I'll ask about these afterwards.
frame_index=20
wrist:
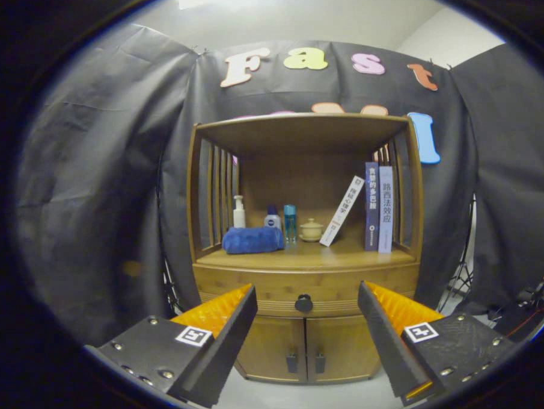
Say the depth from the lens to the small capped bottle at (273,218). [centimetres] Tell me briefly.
Looks like 70.5 cm.
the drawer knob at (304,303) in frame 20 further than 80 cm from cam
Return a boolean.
False
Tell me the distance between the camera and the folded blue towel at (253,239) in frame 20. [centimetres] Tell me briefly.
52.7 cm, roughly.
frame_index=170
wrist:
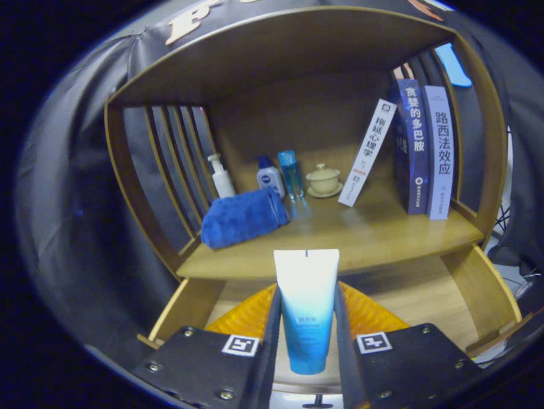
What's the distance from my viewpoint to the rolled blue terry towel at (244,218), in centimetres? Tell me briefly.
It's about 35.8 cm away.
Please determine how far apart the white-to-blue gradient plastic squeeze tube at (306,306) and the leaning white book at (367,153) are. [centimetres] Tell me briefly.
Best guess: 31.2 cm.
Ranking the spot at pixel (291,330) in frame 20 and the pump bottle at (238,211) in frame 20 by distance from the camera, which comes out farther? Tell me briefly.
It's the pump bottle at (238,211) in frame 20.
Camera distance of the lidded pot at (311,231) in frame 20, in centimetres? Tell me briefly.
The depth is 63.6 cm.
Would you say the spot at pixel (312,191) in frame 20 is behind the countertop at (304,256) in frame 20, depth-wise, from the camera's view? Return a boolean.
True
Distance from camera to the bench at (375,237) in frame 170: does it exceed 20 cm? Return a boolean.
True
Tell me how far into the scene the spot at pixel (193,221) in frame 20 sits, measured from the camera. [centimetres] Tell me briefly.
Estimated at 46.2 cm.
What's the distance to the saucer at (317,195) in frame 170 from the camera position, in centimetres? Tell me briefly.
That's 45.9 cm.
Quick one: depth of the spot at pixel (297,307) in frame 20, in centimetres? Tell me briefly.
I'd say 36.6 cm.
